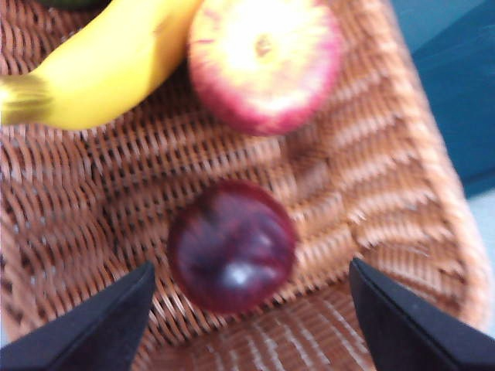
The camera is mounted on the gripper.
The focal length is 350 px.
In reality, the plum is 0.055 metres wide.
Straight-line distance, the plum @ (233, 246) to the apple @ (264, 62): 0.075 metres.
The banana is at a depth of 0.146 metres.
